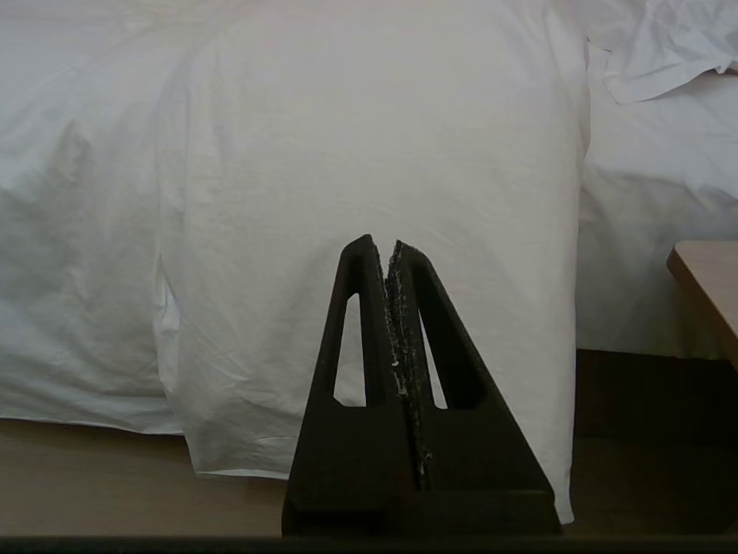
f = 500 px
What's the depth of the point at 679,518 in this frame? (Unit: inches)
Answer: About 31.1 inches
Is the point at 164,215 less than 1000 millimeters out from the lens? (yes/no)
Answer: Yes
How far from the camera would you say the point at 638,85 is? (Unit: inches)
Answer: About 20.5 inches
